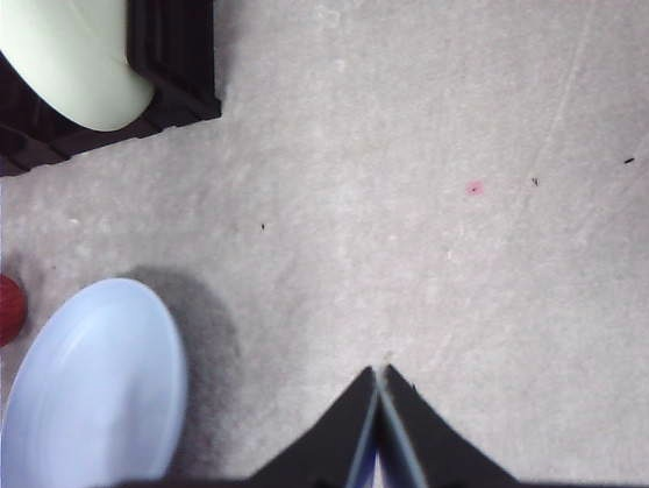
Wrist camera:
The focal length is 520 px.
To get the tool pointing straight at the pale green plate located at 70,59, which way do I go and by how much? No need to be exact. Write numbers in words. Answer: left: eighteen centimetres, up: eight centimetres
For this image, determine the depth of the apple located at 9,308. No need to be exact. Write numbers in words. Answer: forty-five centimetres
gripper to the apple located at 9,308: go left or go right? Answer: left
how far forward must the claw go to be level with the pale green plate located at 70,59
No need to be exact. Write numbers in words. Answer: twenty-two centimetres
